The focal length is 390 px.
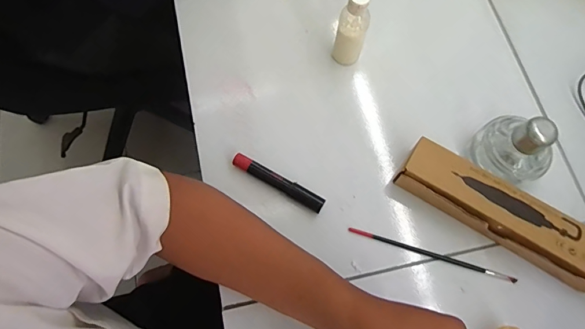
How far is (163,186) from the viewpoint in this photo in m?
0.360

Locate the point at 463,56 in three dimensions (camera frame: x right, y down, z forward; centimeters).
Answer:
(22.0, -13.9, 50.8)

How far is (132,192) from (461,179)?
310 millimetres

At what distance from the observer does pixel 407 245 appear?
40.4 centimetres

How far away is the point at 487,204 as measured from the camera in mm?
385

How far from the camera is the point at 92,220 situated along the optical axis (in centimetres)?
30.7

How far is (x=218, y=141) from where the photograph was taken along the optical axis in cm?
44.8

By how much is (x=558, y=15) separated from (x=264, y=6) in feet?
1.316

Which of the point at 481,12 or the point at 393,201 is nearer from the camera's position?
the point at 393,201

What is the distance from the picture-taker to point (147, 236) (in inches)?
13.57

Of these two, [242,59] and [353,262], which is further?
[242,59]

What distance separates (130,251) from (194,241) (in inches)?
2.15

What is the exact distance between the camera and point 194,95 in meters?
0.474

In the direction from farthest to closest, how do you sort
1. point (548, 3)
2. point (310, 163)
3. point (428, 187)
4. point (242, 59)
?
1. point (548, 3)
2. point (242, 59)
3. point (310, 163)
4. point (428, 187)

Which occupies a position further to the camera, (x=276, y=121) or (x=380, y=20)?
(x=380, y=20)

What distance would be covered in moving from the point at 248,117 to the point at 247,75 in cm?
5.9

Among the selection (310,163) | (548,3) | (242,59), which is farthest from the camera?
(548,3)

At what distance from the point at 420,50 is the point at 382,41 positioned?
5.1 centimetres

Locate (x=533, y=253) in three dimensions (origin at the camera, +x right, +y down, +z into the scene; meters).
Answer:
(0.228, 0.085, 0.374)

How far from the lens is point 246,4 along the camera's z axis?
0.511m

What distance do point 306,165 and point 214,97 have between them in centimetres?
14.0

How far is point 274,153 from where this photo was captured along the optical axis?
0.447 metres

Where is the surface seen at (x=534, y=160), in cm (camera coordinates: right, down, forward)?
(24.1, -0.4, 39.3)
